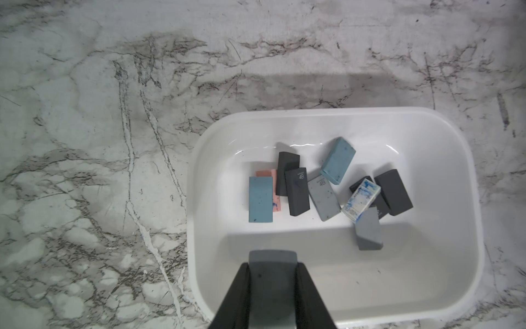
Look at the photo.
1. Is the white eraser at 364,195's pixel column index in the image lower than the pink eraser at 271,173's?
No.
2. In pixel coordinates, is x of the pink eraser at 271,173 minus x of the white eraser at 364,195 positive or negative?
Negative.
